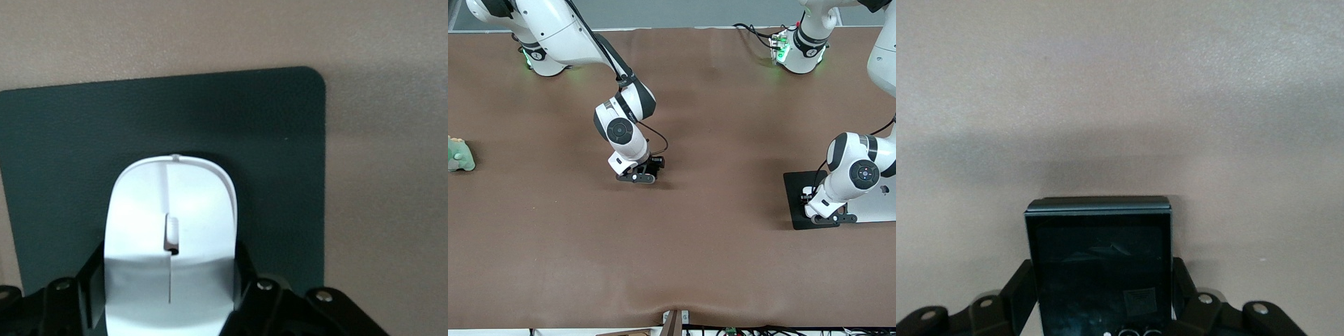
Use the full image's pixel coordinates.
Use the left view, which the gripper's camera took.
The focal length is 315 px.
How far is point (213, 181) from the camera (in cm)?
13.1
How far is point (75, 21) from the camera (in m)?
0.143
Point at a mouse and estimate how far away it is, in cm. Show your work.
Pixel: (170, 246)
Endpoints: (103, 246), (235, 246)
Span in pixels = 235 - 103 = 132 px
Real span ~ 5.5 cm
Depth = focal length * real span / span in pixels = 315 * 5.5 / 132 = 13.1 cm
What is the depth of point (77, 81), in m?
0.148
